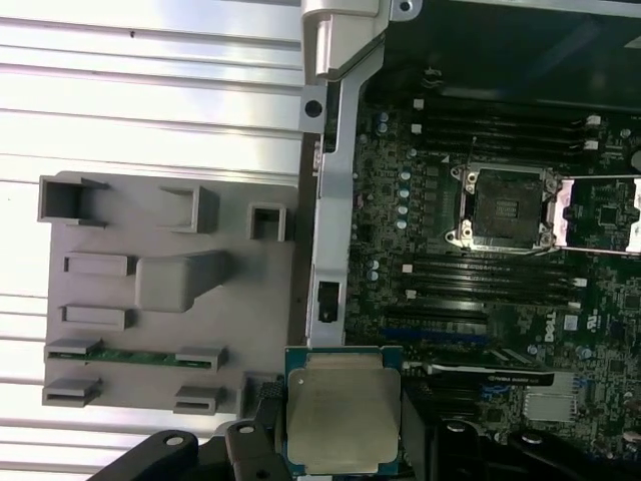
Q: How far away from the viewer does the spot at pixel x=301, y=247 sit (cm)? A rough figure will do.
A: 34
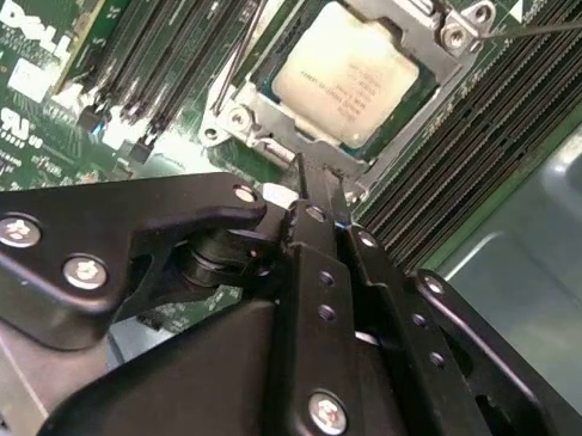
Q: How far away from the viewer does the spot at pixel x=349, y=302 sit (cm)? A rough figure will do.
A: 9
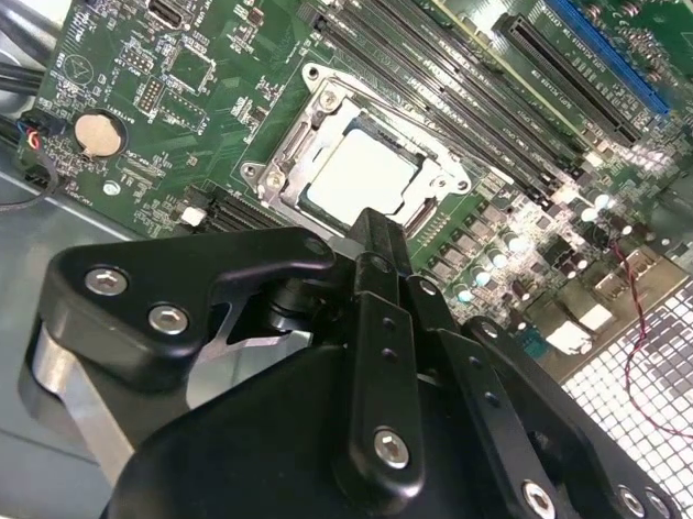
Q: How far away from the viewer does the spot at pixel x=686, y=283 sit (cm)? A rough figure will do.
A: 23
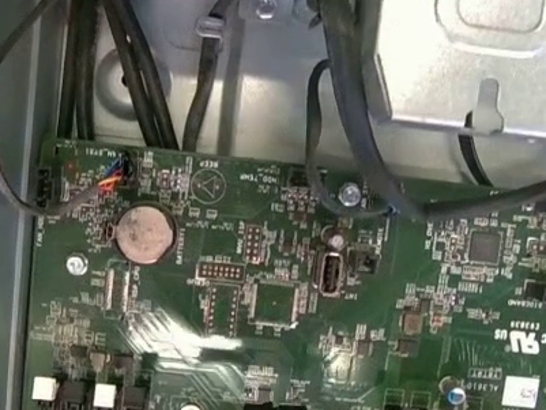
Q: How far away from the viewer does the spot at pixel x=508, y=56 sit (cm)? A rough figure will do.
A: 11
